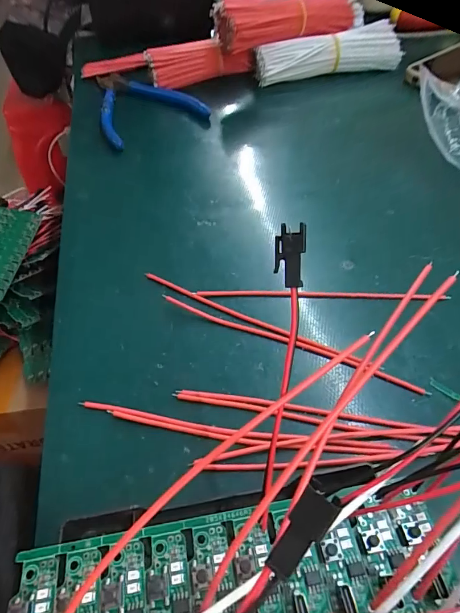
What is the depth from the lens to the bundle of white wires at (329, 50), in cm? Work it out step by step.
Edge pixels: (256, 62), (400, 43)
True span across the line of sight ≈ 14.9 cm
Apparent span = √((400 - 256)² + (62 - 43)²) = 145 px
Focal length ≈ 390 px
Depth = focal length · true span / apparent span = 390 · 14.9 / 145 = 40.1 cm
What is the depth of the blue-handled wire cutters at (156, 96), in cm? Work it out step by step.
Edge pixels: (100, 113), (210, 113)
True span across the line of sight ≈ 11.1 cm
Apparent span = 210 - 100 = 110 px
Depth = focal length · true span / apparent span = 390 · 11.1 / 110 = 39.4 cm
